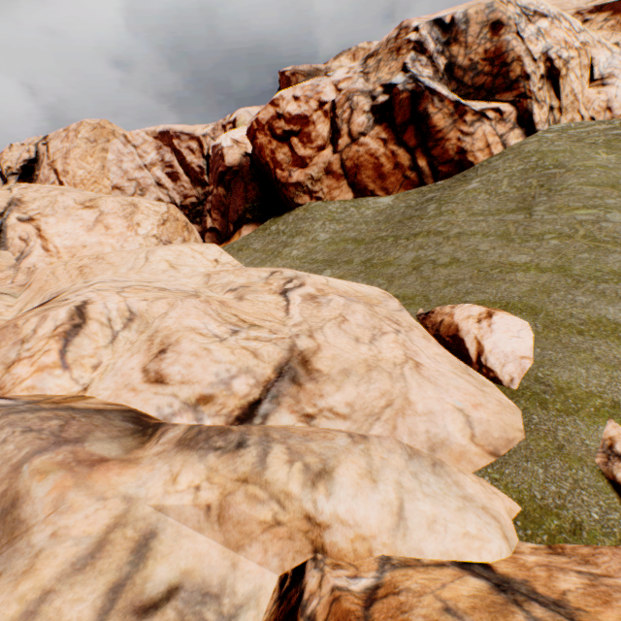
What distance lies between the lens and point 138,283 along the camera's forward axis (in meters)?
11.4

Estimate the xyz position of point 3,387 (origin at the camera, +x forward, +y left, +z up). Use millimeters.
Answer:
(7324, 7244, -1820)

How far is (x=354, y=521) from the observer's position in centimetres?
414

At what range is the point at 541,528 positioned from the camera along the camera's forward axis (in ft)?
15.8

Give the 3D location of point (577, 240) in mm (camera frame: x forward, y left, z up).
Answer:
(12594, -10842, 2853)

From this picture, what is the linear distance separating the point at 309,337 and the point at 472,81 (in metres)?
31.1

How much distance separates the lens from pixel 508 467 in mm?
5781

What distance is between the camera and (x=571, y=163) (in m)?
19.4

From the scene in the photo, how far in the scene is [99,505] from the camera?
14.0 feet

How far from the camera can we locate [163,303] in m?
8.98

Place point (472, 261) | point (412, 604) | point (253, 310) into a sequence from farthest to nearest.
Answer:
point (472, 261)
point (253, 310)
point (412, 604)

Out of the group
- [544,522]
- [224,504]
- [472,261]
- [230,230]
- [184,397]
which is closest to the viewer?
[224,504]

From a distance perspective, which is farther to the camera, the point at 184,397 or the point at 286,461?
the point at 184,397

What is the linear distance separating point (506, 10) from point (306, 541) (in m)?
38.6

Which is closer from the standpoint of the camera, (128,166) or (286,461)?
(286,461)

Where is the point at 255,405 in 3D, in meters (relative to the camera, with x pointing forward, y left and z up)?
(7.05, 1.25, -2.15)

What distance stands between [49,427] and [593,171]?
26021 millimetres

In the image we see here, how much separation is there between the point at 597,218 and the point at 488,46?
22.2 meters

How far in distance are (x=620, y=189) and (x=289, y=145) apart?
26160 millimetres

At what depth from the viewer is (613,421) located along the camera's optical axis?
602 centimetres

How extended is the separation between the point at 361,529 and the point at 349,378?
11.3ft

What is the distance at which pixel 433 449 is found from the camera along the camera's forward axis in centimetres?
629

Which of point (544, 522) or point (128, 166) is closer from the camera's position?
point (544, 522)
